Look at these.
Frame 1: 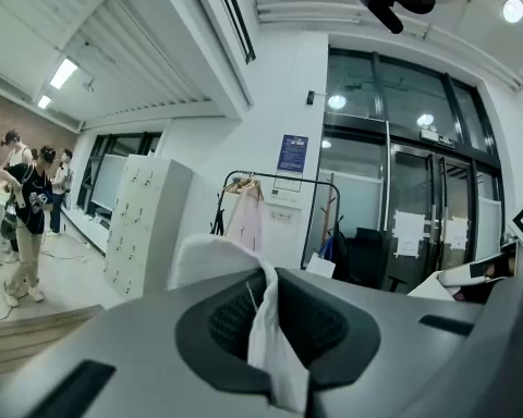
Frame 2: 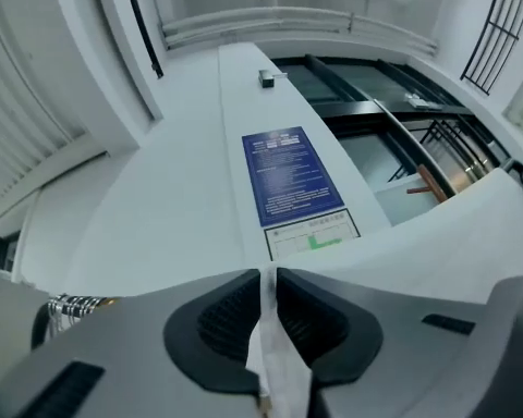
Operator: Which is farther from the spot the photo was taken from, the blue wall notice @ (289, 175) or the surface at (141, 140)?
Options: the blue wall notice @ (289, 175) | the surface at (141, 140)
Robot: the surface at (141, 140)
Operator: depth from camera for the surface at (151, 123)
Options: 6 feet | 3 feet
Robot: 3 feet
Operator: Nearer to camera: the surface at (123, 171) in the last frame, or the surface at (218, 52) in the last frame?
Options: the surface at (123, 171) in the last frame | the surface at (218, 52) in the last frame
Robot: the surface at (123, 171) in the last frame
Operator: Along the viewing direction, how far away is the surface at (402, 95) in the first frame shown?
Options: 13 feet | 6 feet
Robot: 6 feet
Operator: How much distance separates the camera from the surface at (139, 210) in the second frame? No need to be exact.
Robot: 2 feet
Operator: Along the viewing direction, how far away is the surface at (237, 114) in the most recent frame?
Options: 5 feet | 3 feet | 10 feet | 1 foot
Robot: 3 feet
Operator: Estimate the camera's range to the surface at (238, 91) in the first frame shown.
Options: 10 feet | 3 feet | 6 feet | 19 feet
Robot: 6 feet
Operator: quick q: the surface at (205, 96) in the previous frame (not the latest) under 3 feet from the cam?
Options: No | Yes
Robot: No
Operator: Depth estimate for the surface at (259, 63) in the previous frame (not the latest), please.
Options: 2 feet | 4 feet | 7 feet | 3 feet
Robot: 7 feet
